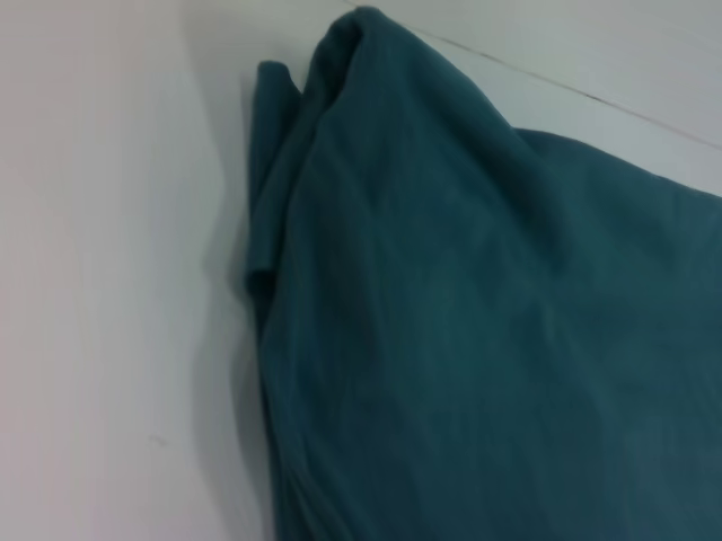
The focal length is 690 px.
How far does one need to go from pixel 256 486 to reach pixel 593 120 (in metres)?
0.38

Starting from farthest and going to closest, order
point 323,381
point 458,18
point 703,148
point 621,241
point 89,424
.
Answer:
point 703,148, point 458,18, point 621,241, point 323,381, point 89,424

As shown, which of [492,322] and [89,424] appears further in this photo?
[492,322]

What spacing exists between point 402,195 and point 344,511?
0.12 m

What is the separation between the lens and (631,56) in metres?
0.59

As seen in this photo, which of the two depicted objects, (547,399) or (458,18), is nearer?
(547,399)

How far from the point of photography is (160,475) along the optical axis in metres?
0.19

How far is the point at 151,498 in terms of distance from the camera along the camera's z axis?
0.622 ft

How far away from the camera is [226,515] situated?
199 millimetres

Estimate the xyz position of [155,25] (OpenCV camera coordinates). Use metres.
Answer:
(-0.080, -0.101, 0.278)

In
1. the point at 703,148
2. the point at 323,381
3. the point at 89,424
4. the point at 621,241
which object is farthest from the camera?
the point at 703,148

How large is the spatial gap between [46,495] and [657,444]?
0.26 metres

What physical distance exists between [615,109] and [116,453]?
45.0 cm

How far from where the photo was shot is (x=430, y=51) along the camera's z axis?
0.928 feet

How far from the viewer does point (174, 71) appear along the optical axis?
0.892ft

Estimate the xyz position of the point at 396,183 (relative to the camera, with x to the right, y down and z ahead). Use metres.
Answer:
(0.017, -0.036, 0.268)

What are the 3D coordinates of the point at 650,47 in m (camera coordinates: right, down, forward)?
(0.270, -0.208, 0.632)

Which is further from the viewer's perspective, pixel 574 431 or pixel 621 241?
pixel 621 241

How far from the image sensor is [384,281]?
0.25 meters

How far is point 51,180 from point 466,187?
160mm

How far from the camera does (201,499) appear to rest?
0.646 feet

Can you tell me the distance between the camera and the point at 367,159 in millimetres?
263
